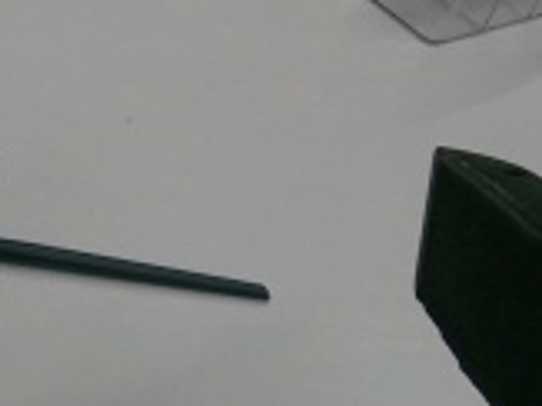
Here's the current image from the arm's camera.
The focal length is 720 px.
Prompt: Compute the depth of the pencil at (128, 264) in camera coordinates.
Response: 0.254m

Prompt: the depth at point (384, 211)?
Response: 0.315m

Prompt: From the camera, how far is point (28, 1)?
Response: 0.357m

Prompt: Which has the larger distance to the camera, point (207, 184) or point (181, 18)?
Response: point (181, 18)

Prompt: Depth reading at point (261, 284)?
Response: 0.270m

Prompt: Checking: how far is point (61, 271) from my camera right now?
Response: 0.249m

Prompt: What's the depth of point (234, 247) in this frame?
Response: 0.279m

